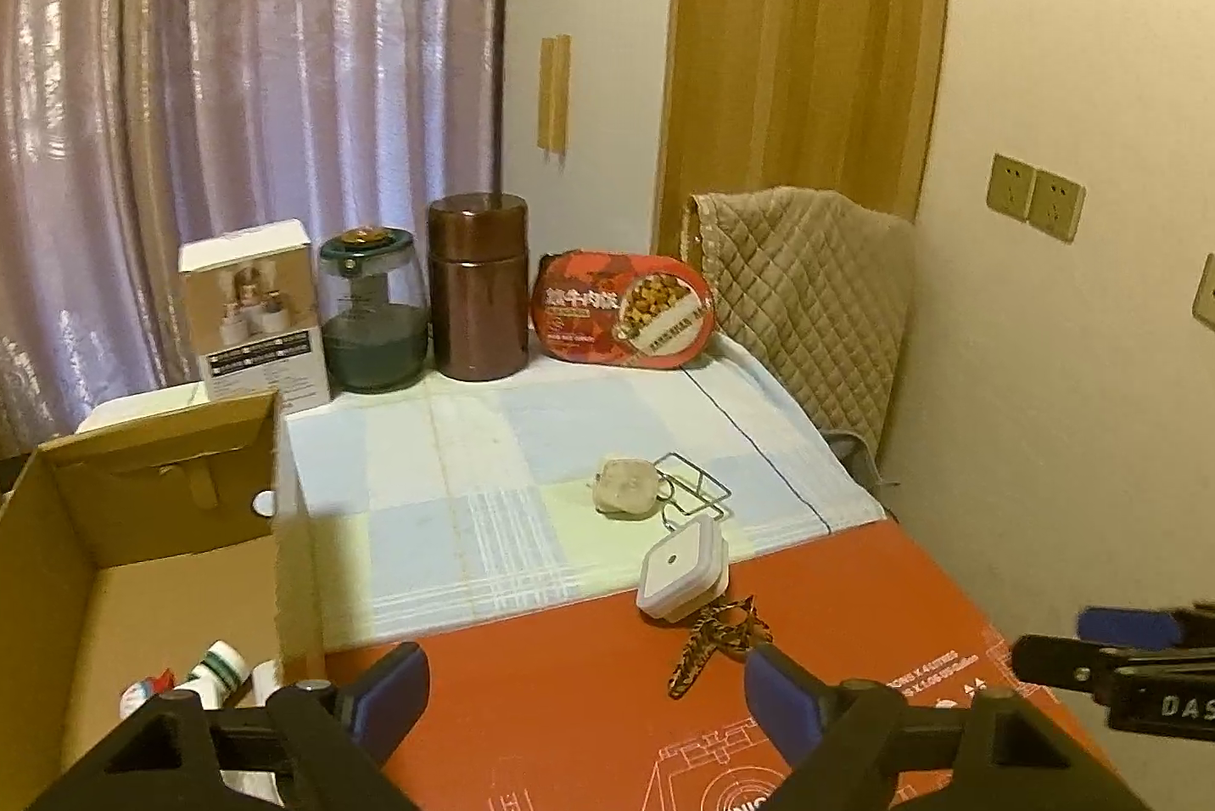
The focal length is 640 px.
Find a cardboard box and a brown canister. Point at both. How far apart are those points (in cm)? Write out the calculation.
Cardboard box: at (249, 283), depth ≈ 51.3 cm
Brown canister: at (479, 233), depth ≈ 59.6 cm
Gap across the image ≈ 22.0 cm
Depth gap = 59.6 - 51.3 = 8.3 cm
Total distance = √(gap across the image² + depth gap²) = √(22.0² + 8.3²) = 23.5 cm
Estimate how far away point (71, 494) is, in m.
0.37
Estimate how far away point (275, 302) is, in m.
0.54
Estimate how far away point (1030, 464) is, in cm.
81.1
